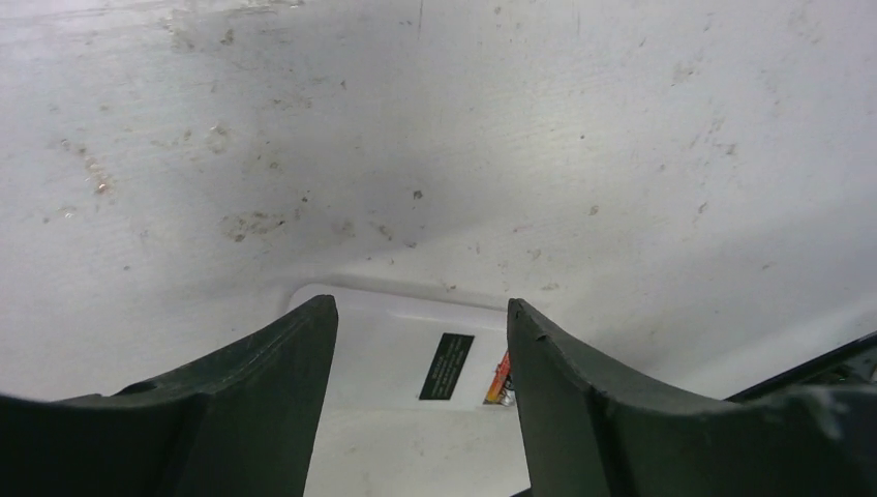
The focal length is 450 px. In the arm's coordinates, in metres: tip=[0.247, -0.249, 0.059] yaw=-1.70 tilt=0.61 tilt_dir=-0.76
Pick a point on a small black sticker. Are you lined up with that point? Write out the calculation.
Small black sticker: pixel (455, 344)
Where the gripper would land if it went straight down: (381, 251)
Offset right in the image: about 0.028 m
Offset up in the image: about -0.043 m
Image right, in the arm's axes = (cos(yaw), sin(yaw)) = (cos(-1.70), sin(-1.70)) = (-0.129, -0.992)
Image up, in the arm's axes = (-sin(yaw), cos(yaw)) = (0.992, -0.129)
Move = offset right * image right + offset up * image up = 0.028 * (-0.129, -0.992) + (-0.043) * (0.992, -0.129) = (-0.046, -0.022) m
New position = tip + move = (0.247, -0.249) + (-0.046, -0.022) = (0.201, -0.271) m
Length of the move = sqrt((-0.046)^2 + (-0.022)^2) = 0.051 m
Lined up (within 0.02 m)? 0.051 >= 0.02, so no
